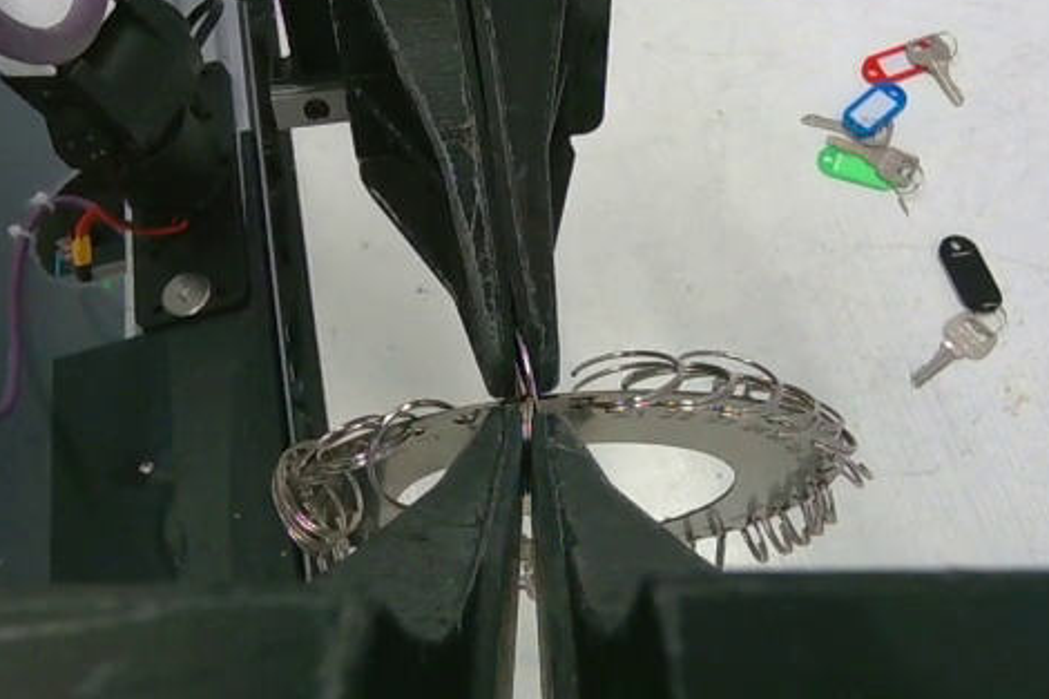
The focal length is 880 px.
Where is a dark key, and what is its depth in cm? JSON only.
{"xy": [965, 266], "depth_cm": 47.5}
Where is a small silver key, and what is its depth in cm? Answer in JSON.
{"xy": [971, 340], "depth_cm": 46.0}
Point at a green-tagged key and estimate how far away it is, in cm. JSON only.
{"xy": [851, 168], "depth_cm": 51.4}
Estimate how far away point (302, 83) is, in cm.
20.2
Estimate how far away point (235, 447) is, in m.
0.483
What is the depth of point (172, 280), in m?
0.528
